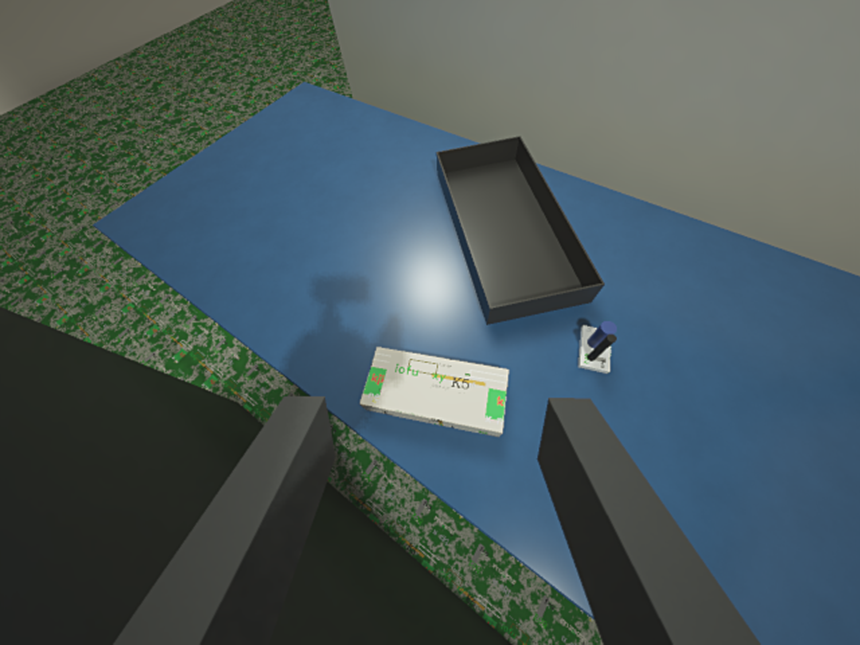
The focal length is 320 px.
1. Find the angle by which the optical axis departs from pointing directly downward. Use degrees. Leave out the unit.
28
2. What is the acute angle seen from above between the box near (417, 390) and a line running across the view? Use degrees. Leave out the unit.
12
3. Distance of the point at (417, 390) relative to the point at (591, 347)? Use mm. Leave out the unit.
261
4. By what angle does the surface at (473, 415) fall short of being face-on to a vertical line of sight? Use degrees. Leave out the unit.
0
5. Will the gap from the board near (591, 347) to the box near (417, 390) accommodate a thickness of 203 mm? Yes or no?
no
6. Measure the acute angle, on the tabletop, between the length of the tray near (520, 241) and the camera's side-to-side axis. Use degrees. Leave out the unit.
78
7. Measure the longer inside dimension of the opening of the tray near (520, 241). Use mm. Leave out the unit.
362
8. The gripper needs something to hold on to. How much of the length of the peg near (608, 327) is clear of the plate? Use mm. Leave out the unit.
50
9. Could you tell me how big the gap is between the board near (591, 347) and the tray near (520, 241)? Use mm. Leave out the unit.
38
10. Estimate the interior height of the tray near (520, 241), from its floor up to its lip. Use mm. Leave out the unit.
49
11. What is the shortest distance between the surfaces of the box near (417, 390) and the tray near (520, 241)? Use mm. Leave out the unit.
81
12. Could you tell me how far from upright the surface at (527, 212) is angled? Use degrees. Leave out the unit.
90
